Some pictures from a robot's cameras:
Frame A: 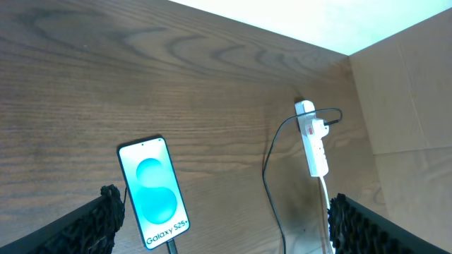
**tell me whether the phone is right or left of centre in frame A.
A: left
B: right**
A

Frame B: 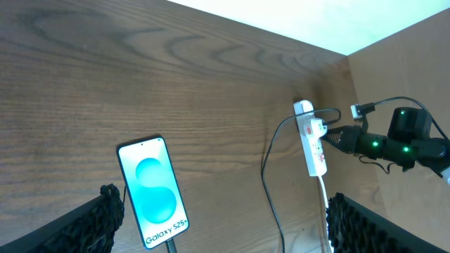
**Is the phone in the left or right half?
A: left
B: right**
A

